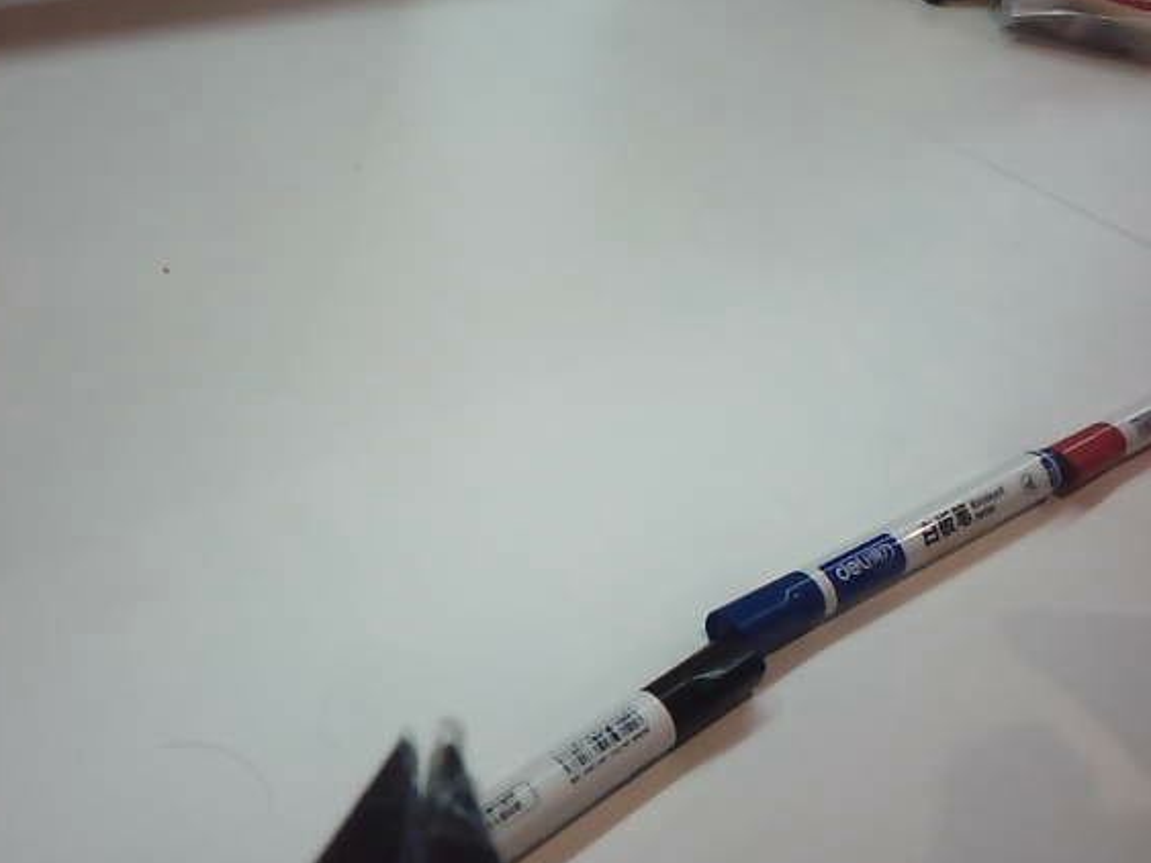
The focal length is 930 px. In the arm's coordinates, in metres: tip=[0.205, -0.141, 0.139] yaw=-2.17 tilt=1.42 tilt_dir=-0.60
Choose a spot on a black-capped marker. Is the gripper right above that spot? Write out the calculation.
Black-capped marker: at (608, 741)
Going straight down, the gripper lands: below the picture
Offset right in the picture: about 0.032 m
Offset up in the picture: about 0.072 m
Picture right, in the arm's axes = (cos(yaw), sin(yaw)) = (cos(-2.17), sin(-2.17)) = (-0.564, -0.826)
Picture up, in the arm's axes = (-sin(yaw), cos(yaw)) = (0.826, -0.564)
Move = offset right * picture right + offset up * picture up = 0.032 * (-0.564, -0.826) + 0.072 * (0.826, -0.564) = (0.041, -0.067) m
Goal = tip + move = (0.205, -0.141) + (0.041, -0.067) = (0.246, -0.208) m
Length of the move = sqrt(0.041^2 + (-0.067)^2) = 0.079 m
Lined up (within 0.02 m)? 0.079 >= 0.02, so no
